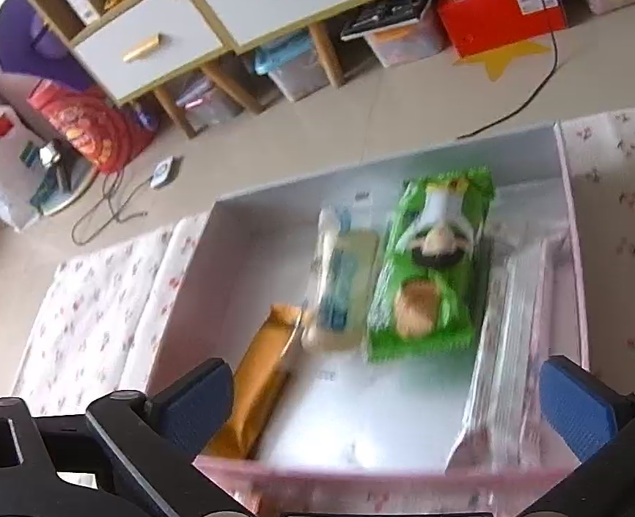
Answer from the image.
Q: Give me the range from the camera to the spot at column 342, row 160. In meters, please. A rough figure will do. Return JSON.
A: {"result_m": 1.0}
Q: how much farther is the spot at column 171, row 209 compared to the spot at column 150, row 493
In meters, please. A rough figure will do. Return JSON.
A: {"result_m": 1.2}
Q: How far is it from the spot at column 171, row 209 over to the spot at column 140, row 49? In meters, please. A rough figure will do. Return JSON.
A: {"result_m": 0.4}
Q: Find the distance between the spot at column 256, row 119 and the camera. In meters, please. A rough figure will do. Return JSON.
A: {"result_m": 1.3}
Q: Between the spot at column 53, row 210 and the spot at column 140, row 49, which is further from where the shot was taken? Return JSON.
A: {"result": "spot at column 53, row 210"}
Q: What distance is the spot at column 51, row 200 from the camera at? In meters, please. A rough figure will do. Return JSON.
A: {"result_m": 1.7}
